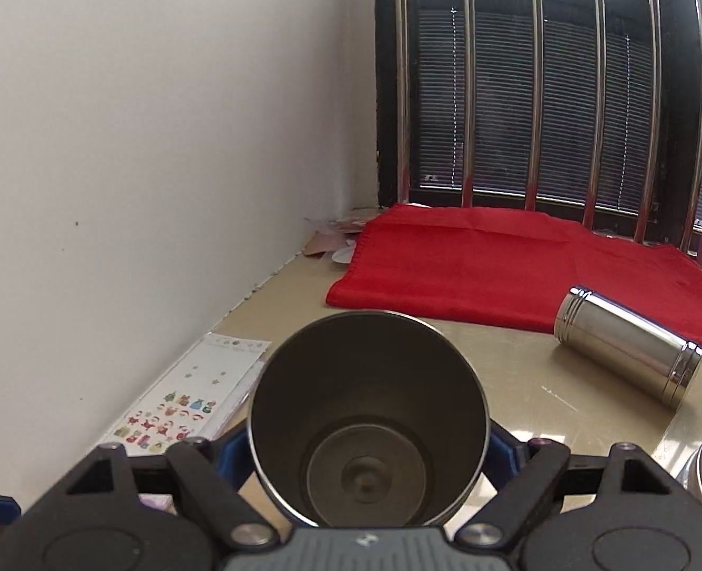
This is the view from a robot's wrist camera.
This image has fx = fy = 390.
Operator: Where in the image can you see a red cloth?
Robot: (524, 274)
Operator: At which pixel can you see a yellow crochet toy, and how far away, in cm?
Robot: I can't spot any yellow crochet toy.
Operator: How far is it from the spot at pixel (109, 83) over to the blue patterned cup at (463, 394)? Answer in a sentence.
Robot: This image doesn't seem to have a blue patterned cup in it.
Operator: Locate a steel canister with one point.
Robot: (630, 343)
